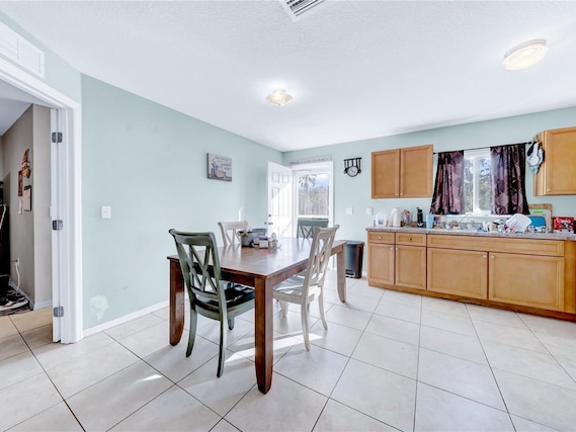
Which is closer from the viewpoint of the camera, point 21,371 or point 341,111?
point 21,371

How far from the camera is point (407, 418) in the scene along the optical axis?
136cm

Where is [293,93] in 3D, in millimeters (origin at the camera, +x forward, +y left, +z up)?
(2563, -48, 1323)

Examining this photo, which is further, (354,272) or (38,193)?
(354,272)

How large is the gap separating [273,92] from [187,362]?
2582 mm

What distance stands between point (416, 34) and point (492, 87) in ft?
4.62

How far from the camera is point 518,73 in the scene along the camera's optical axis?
2.27m

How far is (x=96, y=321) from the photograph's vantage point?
219 centimetres

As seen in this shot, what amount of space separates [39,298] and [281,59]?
3.73 meters

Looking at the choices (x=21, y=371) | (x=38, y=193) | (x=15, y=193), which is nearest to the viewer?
(x=21, y=371)

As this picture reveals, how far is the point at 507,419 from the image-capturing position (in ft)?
4.51

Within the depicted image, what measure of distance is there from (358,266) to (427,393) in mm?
2507

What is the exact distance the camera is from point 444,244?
310 centimetres

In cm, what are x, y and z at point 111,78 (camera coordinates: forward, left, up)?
(220, 169, 132)

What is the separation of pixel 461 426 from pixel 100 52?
11.4 ft

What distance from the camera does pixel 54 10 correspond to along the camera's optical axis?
1441 mm

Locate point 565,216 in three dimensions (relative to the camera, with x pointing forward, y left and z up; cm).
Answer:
(302, -335, 0)

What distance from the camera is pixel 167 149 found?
2832 millimetres

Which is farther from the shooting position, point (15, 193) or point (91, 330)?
point (15, 193)

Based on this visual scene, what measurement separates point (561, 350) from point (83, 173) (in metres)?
4.39

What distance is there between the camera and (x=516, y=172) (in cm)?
320

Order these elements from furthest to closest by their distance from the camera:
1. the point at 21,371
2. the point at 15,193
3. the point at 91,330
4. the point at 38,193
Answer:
the point at 15,193 > the point at 38,193 > the point at 91,330 > the point at 21,371

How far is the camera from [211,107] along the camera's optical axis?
9.45 ft
